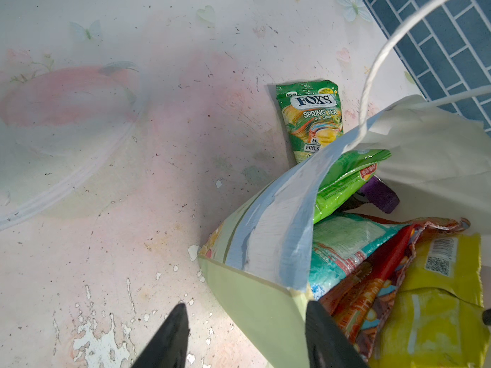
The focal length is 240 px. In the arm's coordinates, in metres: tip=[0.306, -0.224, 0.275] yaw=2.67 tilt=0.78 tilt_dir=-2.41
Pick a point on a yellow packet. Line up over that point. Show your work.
Yellow packet: pixel (434, 333)
Spot straight below the gripper: (185, 255)
Offset right in the image ≈ 0.164 m
Offset up in the image ≈ -0.042 m
Image right, in the arm's axes = (cos(yaw), sin(yaw)) = (cos(2.67), sin(2.67)) = (-0.891, 0.454)
Image up, in the arm's axes = (-sin(yaw), cos(yaw)) = (-0.454, -0.891)
Move = offset right × image right + offset up × image up = 0.164 × (-0.891, 0.454) + (-0.042) × (-0.454, -0.891) = (-0.127, 0.112) m
New position = tip + move = (0.306, -0.224) + (-0.127, 0.112) = (0.179, -0.112) m
Distance to move = √((-0.127)² + 0.112²) = 0.169 m
Lined up to begin with (within 0.02 m)? 0.169 ≥ 0.02, so no
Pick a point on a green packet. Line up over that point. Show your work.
Green packet: pixel (308, 100)
Spot straight below the gripper: (185, 255)
Offset right in the image ≈ 0.196 m
Offset up in the image ≈ 0.239 m
Image right, in the arm's axes = (cos(yaw), sin(yaw)) = (cos(2.67), sin(2.67)) = (-0.891, 0.454)
Image up, in the arm's axes = (-sin(yaw), cos(yaw)) = (-0.454, -0.891)
Move = offset right × image right + offset up × image up = 0.196 × (-0.891, 0.454) + 0.239 × (-0.454, -0.891) = (-0.283, -0.124) m
New position = tip + move = (0.306, -0.224) + (-0.283, -0.124) = (0.023, -0.348) m
Distance to move = √((-0.283)² + (-0.124)²) = 0.309 m
Lined up to begin with (within 0.02 m)? 0.309 ≥ 0.02, so no
